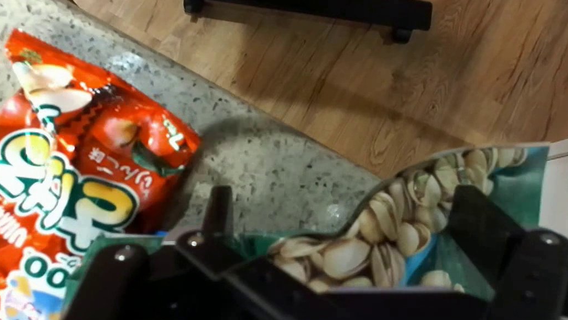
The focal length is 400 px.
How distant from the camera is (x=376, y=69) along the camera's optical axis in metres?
1.10

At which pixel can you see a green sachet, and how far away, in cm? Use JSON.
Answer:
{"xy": [343, 259], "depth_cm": 14.2}

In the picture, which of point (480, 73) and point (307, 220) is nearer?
point (307, 220)

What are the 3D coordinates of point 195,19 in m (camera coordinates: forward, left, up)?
(1.090, 0.240, 0.381)

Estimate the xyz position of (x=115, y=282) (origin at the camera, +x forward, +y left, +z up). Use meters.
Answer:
(0.095, 0.040, -0.029)

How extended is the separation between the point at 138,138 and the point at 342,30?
101.3cm

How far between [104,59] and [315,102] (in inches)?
34.95

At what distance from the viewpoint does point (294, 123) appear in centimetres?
105.7

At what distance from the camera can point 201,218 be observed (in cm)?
19.1

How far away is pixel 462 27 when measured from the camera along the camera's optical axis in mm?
1134

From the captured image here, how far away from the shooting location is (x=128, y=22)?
3.576 feet

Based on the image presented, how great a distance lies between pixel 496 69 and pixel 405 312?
1.20 m

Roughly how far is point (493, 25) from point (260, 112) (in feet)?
3.80

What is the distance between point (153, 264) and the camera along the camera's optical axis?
11.1 centimetres

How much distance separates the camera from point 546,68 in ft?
3.71

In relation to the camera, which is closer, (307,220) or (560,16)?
(307,220)

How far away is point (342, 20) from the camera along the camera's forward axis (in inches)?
43.40

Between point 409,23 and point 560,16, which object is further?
point 560,16
